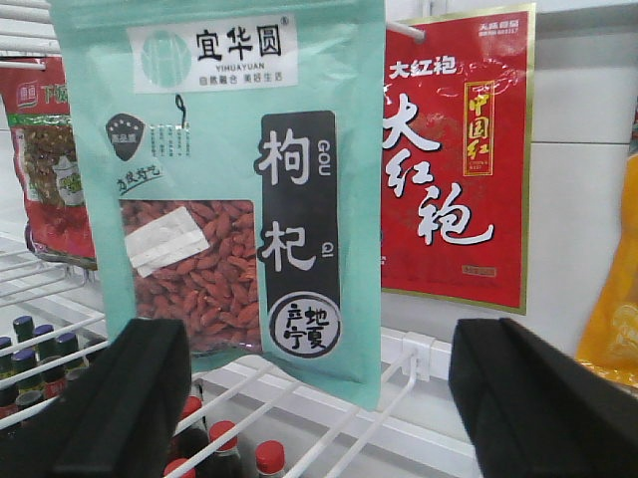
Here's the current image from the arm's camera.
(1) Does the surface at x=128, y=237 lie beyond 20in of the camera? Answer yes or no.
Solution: No.
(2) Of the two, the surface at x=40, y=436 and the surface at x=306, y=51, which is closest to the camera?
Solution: The surface at x=40, y=436.
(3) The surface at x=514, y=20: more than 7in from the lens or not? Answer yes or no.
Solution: Yes.
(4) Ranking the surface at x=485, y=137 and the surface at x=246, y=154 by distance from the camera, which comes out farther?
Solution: The surface at x=485, y=137.
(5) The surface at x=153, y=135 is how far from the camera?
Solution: Approx. 8.0in.
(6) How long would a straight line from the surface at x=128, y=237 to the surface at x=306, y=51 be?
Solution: Approx. 4.5in.
